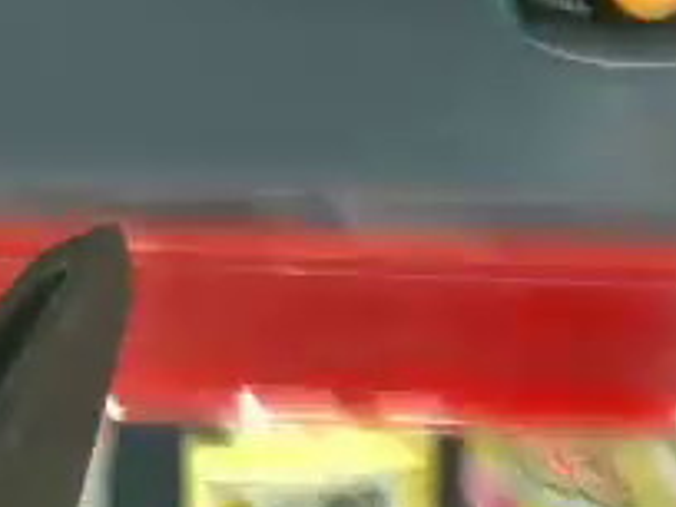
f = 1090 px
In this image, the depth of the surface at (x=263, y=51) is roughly 9.6in.
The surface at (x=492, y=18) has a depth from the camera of 9.6in.
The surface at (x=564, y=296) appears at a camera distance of 8.2in.
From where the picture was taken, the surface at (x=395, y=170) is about 8.5in away.
